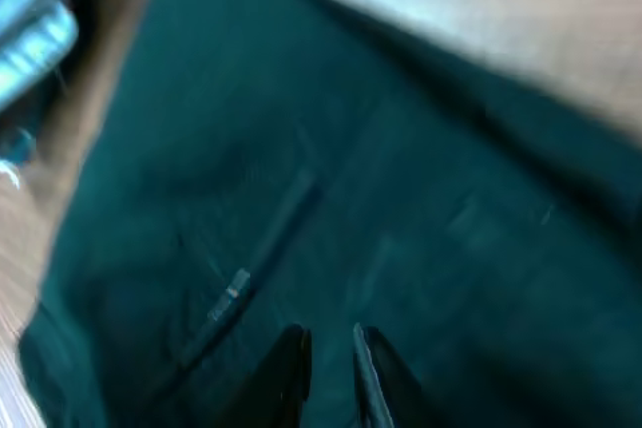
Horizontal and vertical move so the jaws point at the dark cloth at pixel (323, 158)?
Left 0.004 m / up 0.005 m
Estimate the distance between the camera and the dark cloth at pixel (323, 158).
0.184 m
